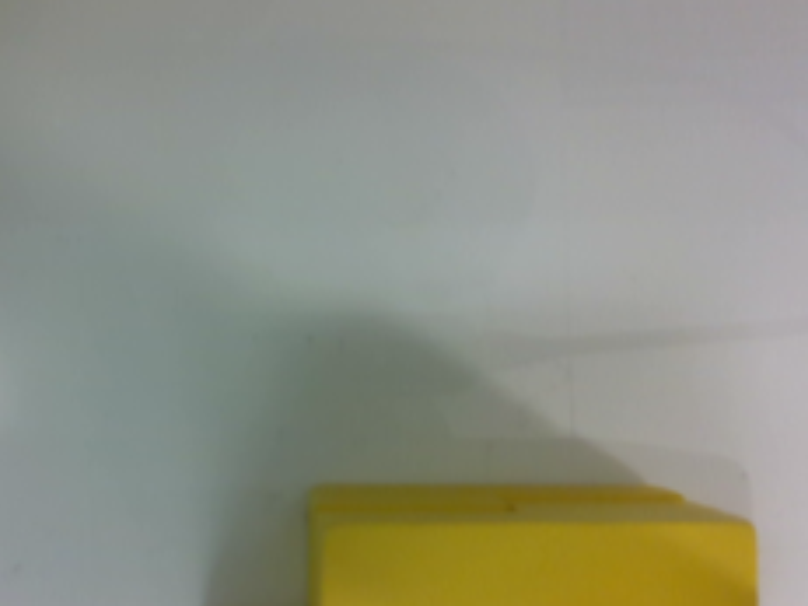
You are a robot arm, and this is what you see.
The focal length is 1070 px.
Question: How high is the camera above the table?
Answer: 6.1 inches

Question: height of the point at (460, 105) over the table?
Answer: 0.0 inches

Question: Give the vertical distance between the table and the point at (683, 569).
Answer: 1.3 inches

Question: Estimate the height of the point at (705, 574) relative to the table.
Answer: 1.3 inches

